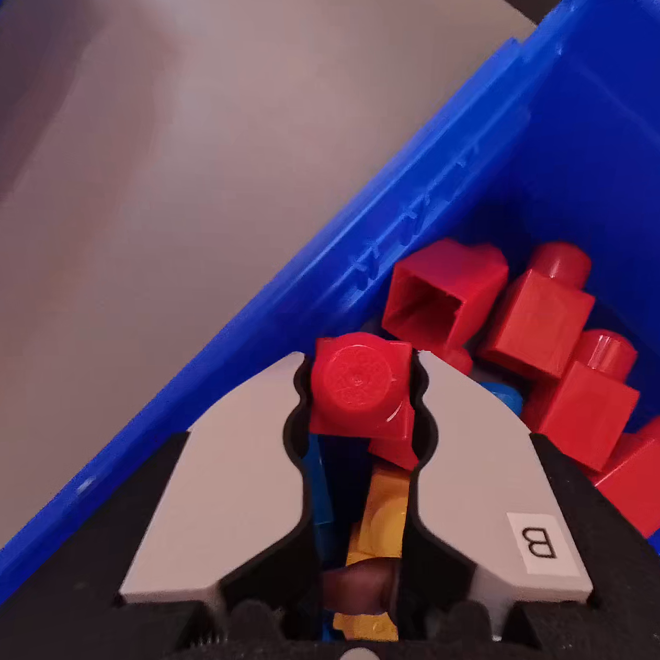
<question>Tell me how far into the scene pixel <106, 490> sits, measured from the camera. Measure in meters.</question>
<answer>0.115 m</answer>
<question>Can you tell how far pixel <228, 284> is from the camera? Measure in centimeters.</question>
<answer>22.0 cm</answer>
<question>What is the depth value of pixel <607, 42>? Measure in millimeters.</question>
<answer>128 mm</answer>
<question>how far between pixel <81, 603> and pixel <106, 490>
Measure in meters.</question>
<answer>0.061 m</answer>
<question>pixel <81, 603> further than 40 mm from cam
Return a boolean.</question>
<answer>true</answer>
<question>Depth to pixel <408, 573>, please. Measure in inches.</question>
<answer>2.8 in</answer>
